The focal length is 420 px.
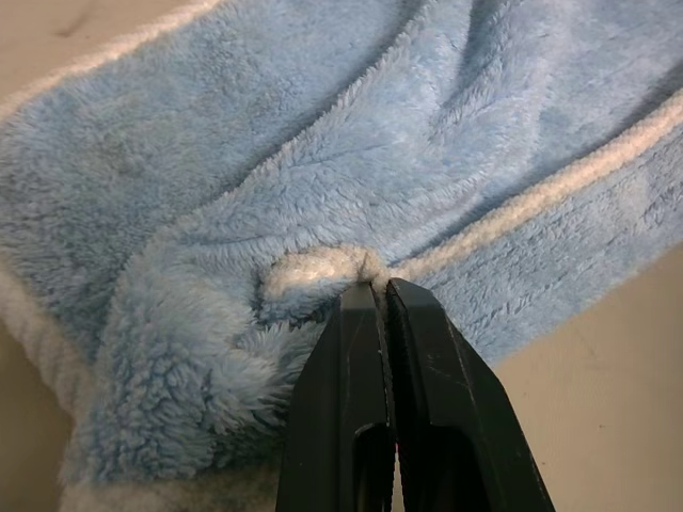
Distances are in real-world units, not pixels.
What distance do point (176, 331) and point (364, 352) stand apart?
36mm

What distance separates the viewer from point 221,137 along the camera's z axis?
0.113m

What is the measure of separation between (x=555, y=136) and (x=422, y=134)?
0.039 metres

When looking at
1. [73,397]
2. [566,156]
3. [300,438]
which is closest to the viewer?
[300,438]

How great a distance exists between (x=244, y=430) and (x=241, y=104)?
85 mm

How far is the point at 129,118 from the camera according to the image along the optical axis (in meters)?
0.112

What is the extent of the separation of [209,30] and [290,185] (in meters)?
0.060

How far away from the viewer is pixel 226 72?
0.387ft

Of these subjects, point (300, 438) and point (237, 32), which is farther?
point (237, 32)

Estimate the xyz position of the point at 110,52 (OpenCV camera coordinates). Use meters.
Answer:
(-0.069, -0.061, 0.123)

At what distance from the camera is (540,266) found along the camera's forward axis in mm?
106

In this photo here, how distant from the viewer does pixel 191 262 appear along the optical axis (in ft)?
0.296

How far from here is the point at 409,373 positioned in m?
0.068

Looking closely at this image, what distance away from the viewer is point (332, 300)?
0.305 ft

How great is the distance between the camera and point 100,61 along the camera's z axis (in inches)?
4.77

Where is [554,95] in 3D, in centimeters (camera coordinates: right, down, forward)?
(6.1, -4.7, 11.9)

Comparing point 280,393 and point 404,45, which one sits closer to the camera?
point 280,393

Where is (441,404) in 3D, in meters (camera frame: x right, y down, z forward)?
(0.014, 0.021, 0.061)

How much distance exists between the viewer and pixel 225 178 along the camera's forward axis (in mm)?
107

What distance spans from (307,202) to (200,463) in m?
0.058

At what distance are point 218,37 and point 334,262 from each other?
0.079 metres

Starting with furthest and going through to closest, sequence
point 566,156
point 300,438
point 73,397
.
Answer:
point 566,156, point 73,397, point 300,438
